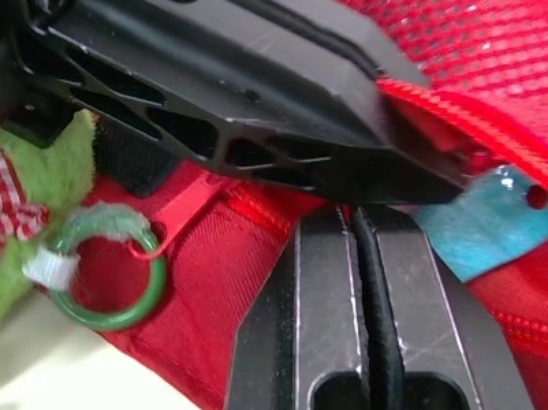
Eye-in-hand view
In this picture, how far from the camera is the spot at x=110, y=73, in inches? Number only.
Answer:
3.3
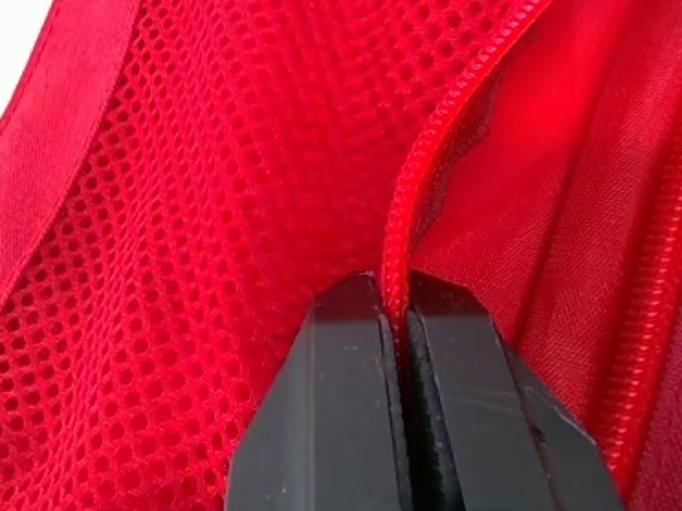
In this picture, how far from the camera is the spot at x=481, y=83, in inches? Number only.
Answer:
3.8
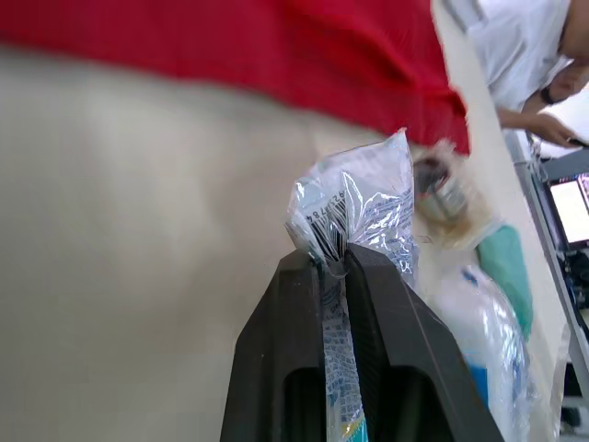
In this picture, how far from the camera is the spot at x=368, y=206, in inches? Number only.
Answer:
4.0
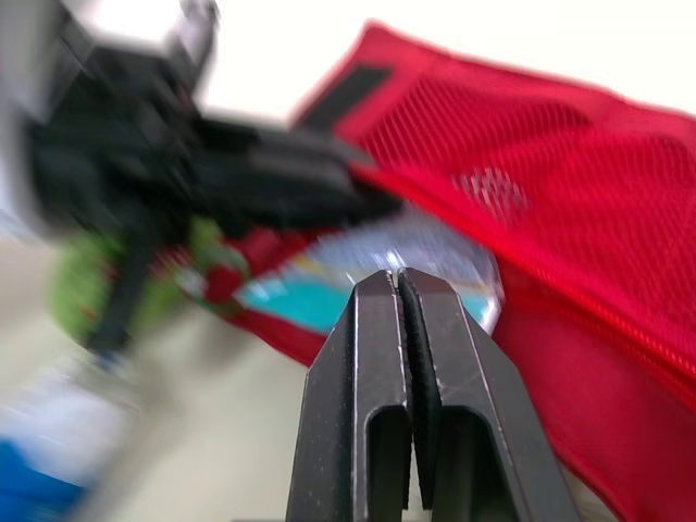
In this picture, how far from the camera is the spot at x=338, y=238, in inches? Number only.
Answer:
5.5
